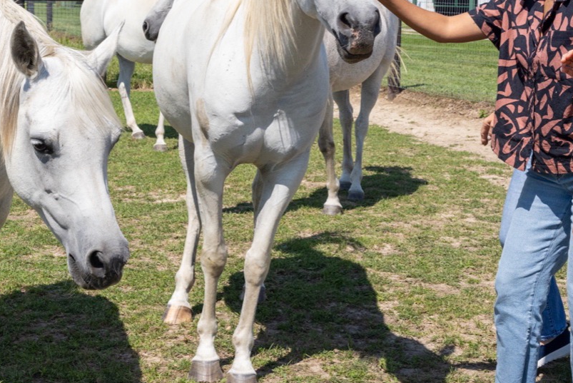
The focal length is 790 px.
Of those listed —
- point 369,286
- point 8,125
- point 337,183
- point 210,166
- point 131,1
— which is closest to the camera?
point 8,125

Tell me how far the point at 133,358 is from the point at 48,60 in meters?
1.80

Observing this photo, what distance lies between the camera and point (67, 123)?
2307 millimetres

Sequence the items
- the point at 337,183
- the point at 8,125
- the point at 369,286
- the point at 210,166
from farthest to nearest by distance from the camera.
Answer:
the point at 337,183, the point at 369,286, the point at 210,166, the point at 8,125

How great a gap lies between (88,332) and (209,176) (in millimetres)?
1125

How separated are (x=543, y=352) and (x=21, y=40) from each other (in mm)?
2792

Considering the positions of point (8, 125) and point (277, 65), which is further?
point (277, 65)

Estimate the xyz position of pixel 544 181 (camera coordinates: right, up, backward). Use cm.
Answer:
(94, 4, -288)

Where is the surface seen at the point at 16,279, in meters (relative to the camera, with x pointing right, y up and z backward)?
(-1.62, -0.53, -4.76)

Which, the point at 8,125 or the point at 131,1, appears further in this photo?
the point at 131,1

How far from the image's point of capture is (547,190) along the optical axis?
2877mm

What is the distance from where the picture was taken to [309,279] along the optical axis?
4952 mm

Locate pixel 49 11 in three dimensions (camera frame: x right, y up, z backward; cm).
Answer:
(-576, 439, -1905)

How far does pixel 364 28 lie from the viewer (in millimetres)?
2675

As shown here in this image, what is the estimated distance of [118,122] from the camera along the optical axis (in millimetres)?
2533

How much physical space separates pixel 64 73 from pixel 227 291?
8.57 ft

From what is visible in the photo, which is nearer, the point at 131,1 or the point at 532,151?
the point at 532,151

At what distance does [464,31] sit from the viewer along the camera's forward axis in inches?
124

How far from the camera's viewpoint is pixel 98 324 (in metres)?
4.15

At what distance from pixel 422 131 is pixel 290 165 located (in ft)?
22.2

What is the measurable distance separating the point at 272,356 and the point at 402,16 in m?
1.73

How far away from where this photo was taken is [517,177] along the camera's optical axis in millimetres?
3066

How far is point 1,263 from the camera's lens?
16.5 ft
